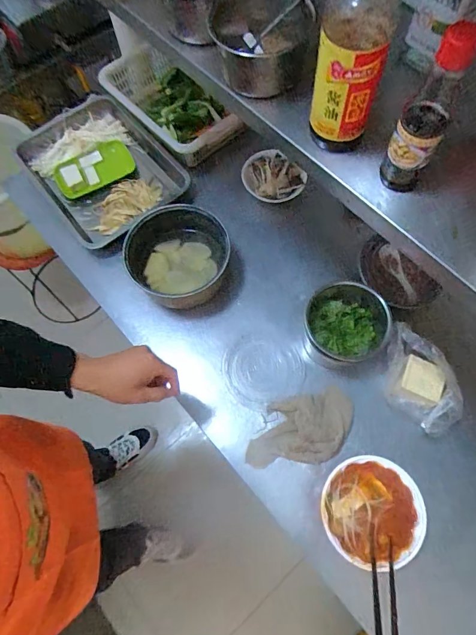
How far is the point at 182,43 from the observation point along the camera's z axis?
22.28 inches

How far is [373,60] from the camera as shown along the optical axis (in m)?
0.38

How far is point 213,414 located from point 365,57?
61.8 cm

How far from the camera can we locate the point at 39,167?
0.94m

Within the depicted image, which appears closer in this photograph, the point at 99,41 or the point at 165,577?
the point at 99,41

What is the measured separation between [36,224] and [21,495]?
61.5 centimetres

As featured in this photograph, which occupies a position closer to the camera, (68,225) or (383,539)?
(383,539)

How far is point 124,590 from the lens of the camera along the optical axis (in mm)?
1286

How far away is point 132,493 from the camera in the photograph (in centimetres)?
140.6

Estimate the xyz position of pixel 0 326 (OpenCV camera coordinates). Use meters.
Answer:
(-0.297, 0.012, 0.495)

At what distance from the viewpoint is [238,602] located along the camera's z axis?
1.30 metres

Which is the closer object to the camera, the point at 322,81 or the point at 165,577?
the point at 322,81

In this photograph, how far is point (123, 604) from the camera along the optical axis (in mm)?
1279

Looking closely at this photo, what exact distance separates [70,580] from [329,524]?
1.571 ft

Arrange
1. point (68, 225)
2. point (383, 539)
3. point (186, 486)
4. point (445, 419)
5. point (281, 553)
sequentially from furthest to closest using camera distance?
point (186, 486), point (281, 553), point (68, 225), point (445, 419), point (383, 539)

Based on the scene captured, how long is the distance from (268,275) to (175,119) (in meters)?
0.46

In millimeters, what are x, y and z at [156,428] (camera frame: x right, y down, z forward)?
(-305, 412, 1472)

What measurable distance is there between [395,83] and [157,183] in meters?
0.58

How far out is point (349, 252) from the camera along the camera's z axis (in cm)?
84.2

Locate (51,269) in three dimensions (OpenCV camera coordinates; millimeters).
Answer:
(-655, -168, 1391)

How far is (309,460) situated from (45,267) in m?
1.12

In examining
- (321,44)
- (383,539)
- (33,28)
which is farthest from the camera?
(33,28)

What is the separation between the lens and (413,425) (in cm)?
75.4
